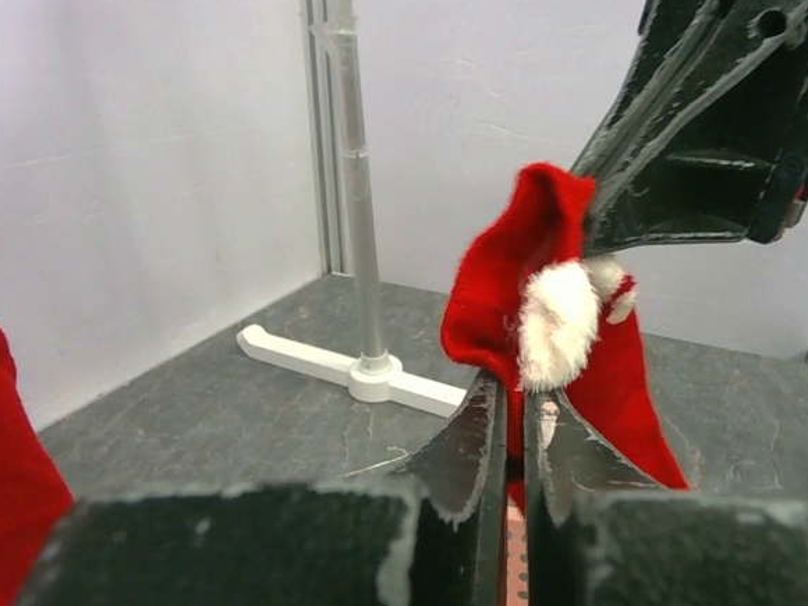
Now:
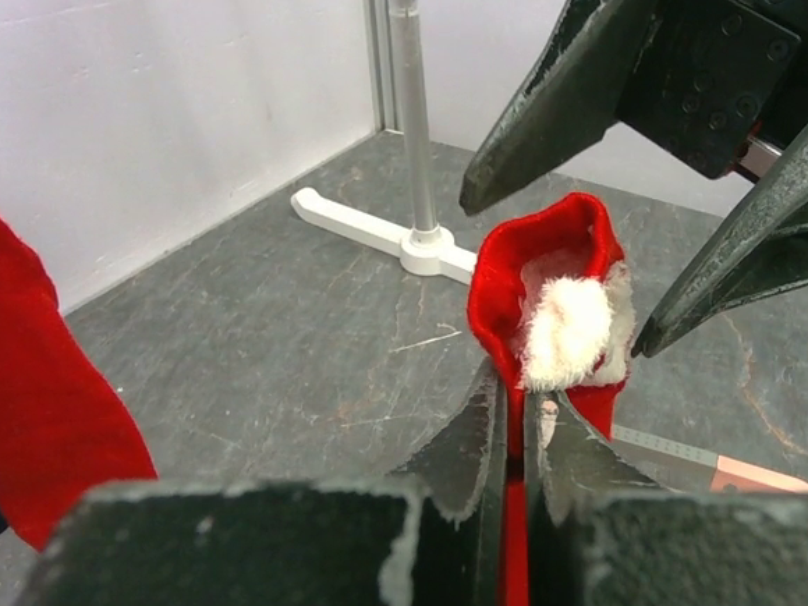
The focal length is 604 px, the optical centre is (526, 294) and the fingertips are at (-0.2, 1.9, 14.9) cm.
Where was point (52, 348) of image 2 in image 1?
[5, 428]
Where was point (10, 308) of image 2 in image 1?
out of view
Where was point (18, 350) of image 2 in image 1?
out of view
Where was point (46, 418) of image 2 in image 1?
out of view
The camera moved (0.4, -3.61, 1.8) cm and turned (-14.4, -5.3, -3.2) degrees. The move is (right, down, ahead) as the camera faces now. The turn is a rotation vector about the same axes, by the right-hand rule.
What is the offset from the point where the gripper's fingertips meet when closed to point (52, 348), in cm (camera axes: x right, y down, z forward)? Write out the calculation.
Match in image 1: (5, 428)
Lens distortion: small
Without the rotation = (5, 428) rotated by (14.4, 5.3, 3.2) degrees = (101, 245)
Shift in y = 245 - 348 = -103 px
Pixels from centre = 245 - 294 = -49 px
Depth = (focal length * move down - pixels from centre * move ahead) / shift = (604 * (-3.61) - (-49) * 1.8) / (-103) = (-2180.44 - (-88.2)) / (-103) = -2092.24 / (-103) = 20.3 cm
Right of the camera: about -16.1 cm
Down from the camera: about 1.9 cm
From the fingertips = (right, down, depth) - fingertips = (-16.1, 1.9, 20.3) - (-0.2, 1.9, 14.9) = (-15.9, 0.0, 5.4) cm
Between the fingers? no
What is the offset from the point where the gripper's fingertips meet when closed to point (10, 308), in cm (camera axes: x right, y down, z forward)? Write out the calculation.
Match in image 1: out of view, so can't triangulate
Depth: about 19.5 cm
Right of the camera: about -16.9 cm
Down from the camera: about 0.5 cm
From the fingertips = (right, down, depth) - fingertips = (-16.9, 0.5, 19.5) - (-0.2, 1.9, 14.9) = (-16.7, -1.4, 4.6) cm
Between the fingers? no
